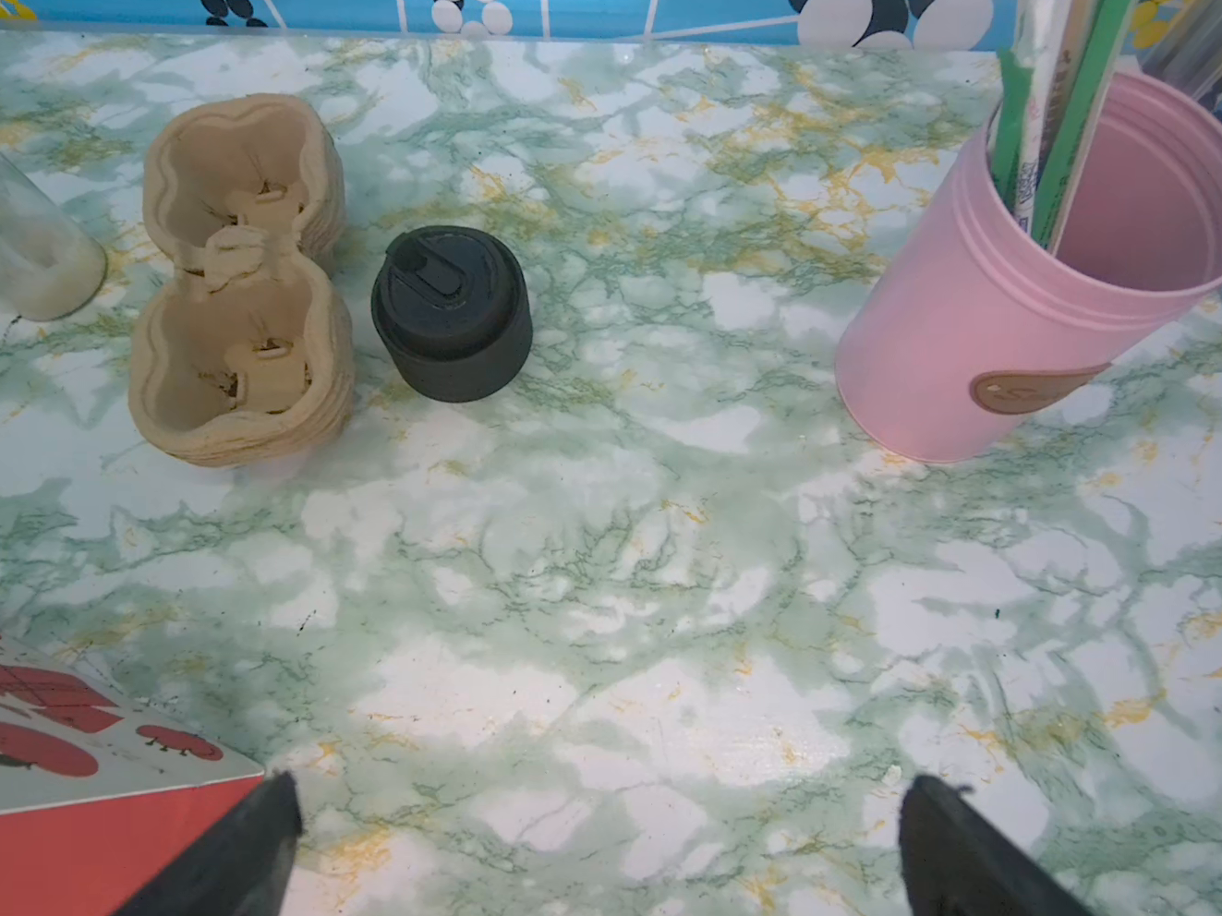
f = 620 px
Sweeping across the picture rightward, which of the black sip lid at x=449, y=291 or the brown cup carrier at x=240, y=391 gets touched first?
The brown cup carrier

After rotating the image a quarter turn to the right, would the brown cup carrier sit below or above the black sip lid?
Above

